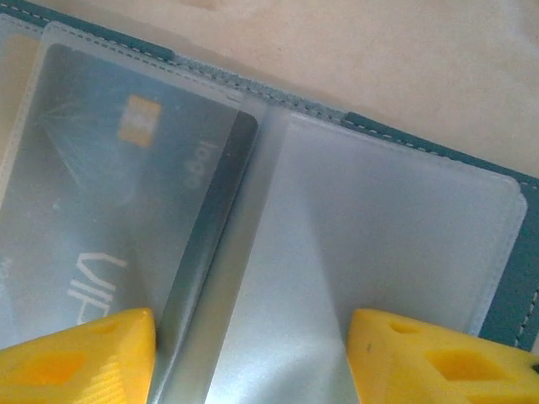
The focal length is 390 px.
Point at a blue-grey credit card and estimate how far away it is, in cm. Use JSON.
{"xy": [130, 163], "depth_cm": 9.1}
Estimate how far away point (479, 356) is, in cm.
6.9
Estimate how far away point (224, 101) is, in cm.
8.9
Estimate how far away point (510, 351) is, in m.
0.07
